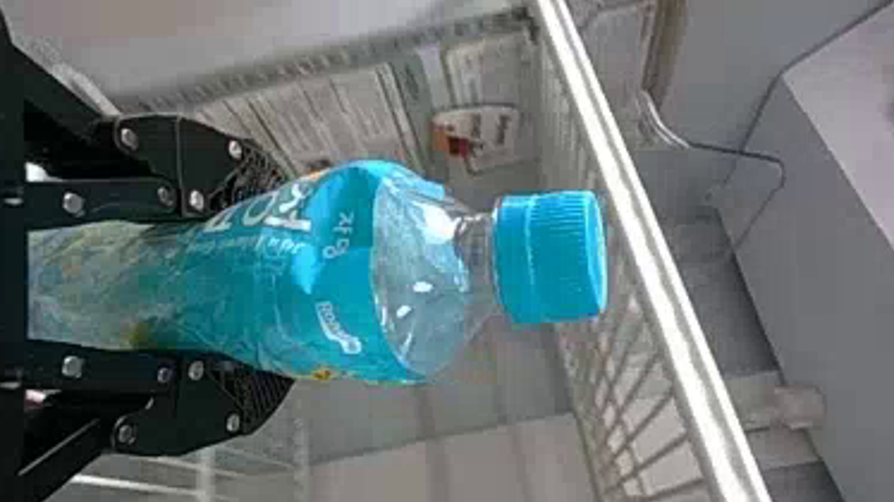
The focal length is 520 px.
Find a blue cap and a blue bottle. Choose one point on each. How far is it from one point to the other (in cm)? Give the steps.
Blue cap: at (548, 233), depth: about 11.4 cm
Blue bottle: at (343, 278), depth: about 11.2 cm
Gap in the image plane: about 4.6 cm
Depth gap = 11.4 - 11.2 = 0.2 cm
Straight-line distance = sqrt(gap in the image plane^2 + depth gap^2) = sqrt(4.6^2 + 0.2^2) = 4.6 cm
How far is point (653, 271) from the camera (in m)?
0.20
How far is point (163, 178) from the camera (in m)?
0.12
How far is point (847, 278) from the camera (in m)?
0.38
